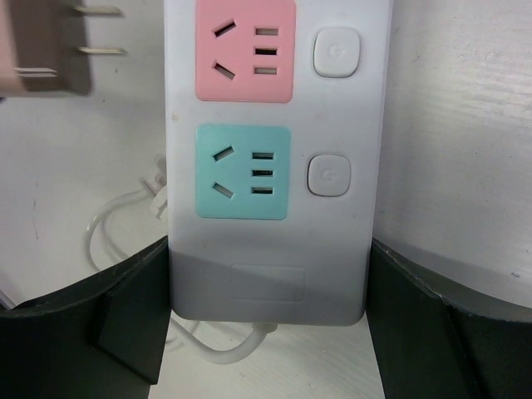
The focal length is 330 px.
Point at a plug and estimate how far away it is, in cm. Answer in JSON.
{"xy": [41, 50], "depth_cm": 10.9}
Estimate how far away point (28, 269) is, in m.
0.349
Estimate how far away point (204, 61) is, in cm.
11.1
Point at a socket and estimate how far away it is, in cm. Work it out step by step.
Location: (274, 166)
Opposite edges: (196, 170), (289, 174)
Apparent span = √((289 − 196)² + (174 − 170)²) = 93 px
Physical span ≈ 3.4 cm
Distance = focal length × physical span ÷ apparent span = 330 × 3.4 ÷ 93 = 12.1 cm
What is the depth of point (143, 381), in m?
0.105
